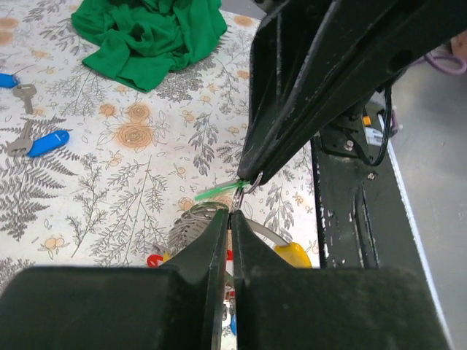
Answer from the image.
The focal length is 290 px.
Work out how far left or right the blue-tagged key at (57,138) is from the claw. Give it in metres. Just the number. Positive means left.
0.199

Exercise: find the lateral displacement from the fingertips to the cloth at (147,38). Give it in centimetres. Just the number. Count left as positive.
12.4

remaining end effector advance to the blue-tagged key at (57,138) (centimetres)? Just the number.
16.0

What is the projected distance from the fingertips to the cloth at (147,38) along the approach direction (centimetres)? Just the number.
34.0

